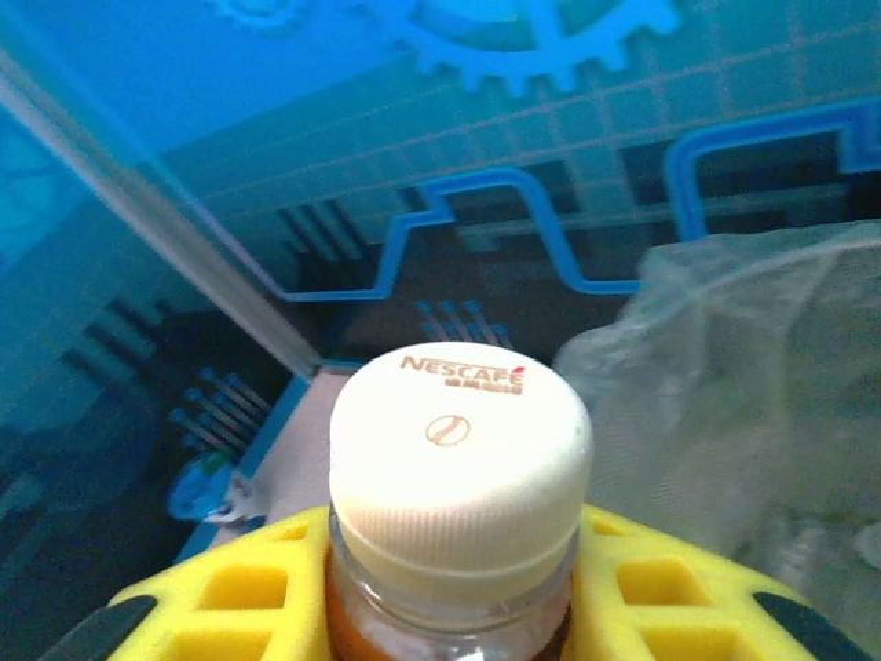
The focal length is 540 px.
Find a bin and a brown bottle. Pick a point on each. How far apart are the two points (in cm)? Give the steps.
Bin: at (752, 372), depth ≈ 30.1 cm
Brown bottle: at (460, 462), depth ≈ 6.1 cm
Gap in the image plane ≈ 17.3 cm
Depth gap = 30.1 − 6.1 = 24.0 cm
Total distance = √(gap in the image plane² + depth gap²) = √(17.3² + 24.0²) = 29.6 cm
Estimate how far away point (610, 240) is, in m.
0.456
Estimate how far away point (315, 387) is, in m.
0.881
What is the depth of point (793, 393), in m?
0.318
